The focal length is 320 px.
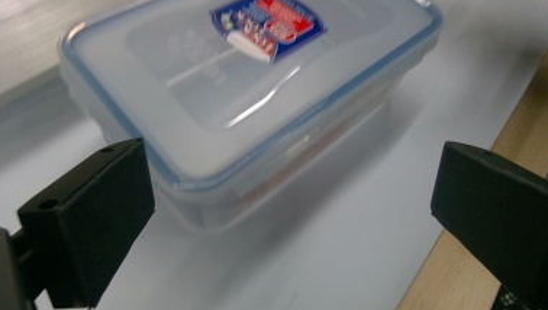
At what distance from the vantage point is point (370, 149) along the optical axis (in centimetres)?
21.5

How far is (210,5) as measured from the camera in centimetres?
18.2

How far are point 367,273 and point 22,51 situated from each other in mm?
266

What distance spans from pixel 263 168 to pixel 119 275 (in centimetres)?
9.5

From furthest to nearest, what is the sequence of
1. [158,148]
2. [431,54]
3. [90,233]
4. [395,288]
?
1. [431,54]
2. [395,288]
3. [158,148]
4. [90,233]

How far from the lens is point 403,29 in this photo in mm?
184

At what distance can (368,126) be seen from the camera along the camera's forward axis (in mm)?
226

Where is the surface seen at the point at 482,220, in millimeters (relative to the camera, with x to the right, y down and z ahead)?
(52, 17, 79)

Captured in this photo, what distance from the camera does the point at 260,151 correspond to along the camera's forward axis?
13.6cm

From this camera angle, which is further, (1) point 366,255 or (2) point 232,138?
(1) point 366,255

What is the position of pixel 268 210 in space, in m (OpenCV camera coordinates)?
(-0.003, 0.033, 0.185)

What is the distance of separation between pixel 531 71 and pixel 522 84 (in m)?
0.02

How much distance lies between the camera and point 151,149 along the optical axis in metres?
0.13

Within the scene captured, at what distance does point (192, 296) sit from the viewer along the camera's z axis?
15.7 centimetres

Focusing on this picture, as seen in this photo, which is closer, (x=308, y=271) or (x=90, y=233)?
(x=90, y=233)

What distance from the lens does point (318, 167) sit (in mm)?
204

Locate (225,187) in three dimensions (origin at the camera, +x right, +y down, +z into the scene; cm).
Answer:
(-2.0, 1.4, 13.2)

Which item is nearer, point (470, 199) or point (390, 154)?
point (470, 199)

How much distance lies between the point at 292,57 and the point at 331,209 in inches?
3.58

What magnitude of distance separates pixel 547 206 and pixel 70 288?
0.328ft

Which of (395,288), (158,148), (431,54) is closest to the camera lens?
(158,148)

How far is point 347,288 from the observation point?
0.545 ft

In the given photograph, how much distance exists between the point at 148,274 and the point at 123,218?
9.7 centimetres
